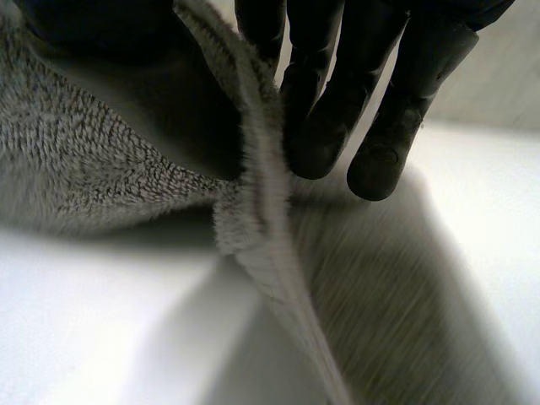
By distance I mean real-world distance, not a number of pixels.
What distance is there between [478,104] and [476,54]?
0.078 metres

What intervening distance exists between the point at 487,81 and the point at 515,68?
3.8 cm

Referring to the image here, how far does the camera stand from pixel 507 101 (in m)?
0.528

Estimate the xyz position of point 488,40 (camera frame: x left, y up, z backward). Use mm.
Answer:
(-342, 246, -508)

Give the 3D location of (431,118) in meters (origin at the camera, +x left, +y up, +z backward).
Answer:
(-0.286, 0.141, -0.575)

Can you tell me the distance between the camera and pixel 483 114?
1.789 ft

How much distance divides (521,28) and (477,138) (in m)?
0.168

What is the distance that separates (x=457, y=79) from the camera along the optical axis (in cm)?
54.1

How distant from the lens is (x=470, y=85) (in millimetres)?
538

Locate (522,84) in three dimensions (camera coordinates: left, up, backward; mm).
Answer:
(-398, 179, -513)

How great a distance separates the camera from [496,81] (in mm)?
523

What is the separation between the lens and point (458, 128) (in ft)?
1.796

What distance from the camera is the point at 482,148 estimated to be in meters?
0.497

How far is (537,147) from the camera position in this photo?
19.63 inches

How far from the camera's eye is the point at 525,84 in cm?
51.2
